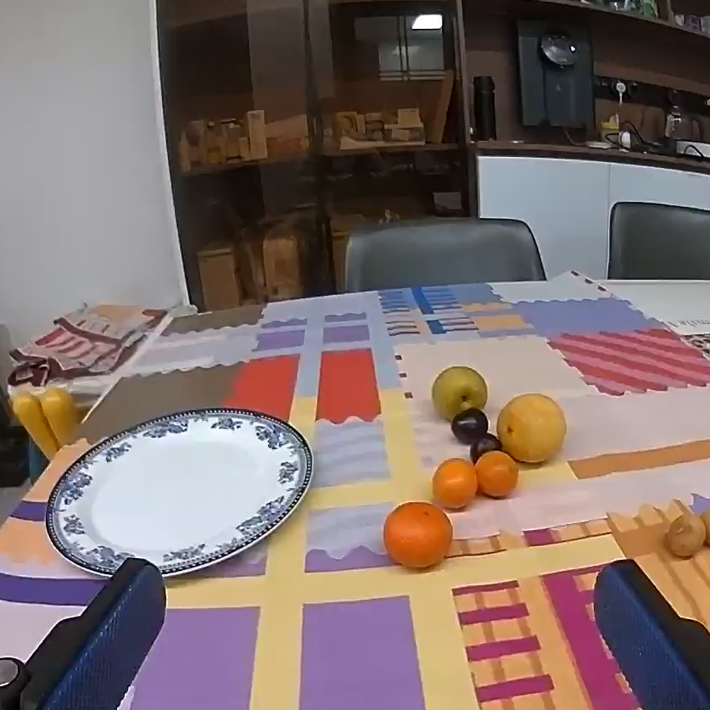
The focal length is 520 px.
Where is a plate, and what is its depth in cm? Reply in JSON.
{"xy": [180, 491], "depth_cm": 37.3}
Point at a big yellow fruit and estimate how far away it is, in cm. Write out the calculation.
Location: (533, 426)
Endpoints: (500, 412), (562, 443)
Apparent size = sqrt((562 - 500)^2 + (443 - 412)^2) = 69 px
Actual size ≈ 5.1 cm
Distance from the camera = focal length * actual size / apparent size = 520 * 5.1 / 69 = 38.4 cm
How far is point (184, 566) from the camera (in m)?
0.289
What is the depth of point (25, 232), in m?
1.501
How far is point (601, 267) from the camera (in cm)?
134.5
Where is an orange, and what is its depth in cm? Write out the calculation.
Location: (416, 533)
Endpoints: (382, 535), (451, 535)
Apparent size = 451 - 382 = 69 px
Actual size ≈ 3.9 cm
Distance from the camera = focal length * actual size / apparent size = 520 * 3.9 / 69 = 29.4 cm
